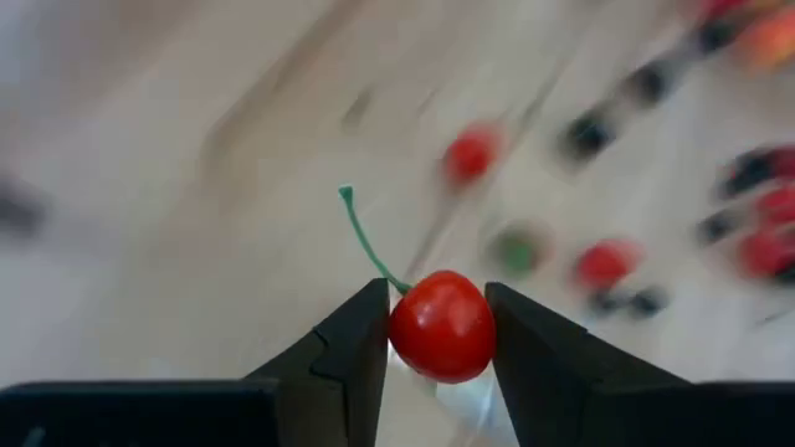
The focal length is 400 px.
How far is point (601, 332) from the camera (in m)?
0.216
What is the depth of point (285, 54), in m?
0.206
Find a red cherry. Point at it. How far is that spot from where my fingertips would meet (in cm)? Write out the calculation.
Where the fingertips would meet: at (438, 298), depth ≈ 11.0 cm
Red cherry: at (609, 261), depth ≈ 21.0 cm
Forward = object depth - fingertip depth = 21.0 - 11.0 = 10.0 cm
Right of the fingertips ≈ 9.9 cm
Down from the fingertips ≈ -0.1 cm
Distance = √(forward² + right² + down²) = √(10.0² + 9.9² + (-0.1)²) = 14.1 cm
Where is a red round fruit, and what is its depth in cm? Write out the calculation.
Location: (442, 333)
Edges: (411, 365), (481, 295)
Size in the image = √((481 - 411)² + (365 - 295)²) = 99 px
Real size ≈ 2.2 cm
Depth = focal length × real size / size in the image = 400 × 2.2 / 99 = 8.9 cm
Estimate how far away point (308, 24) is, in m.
0.214
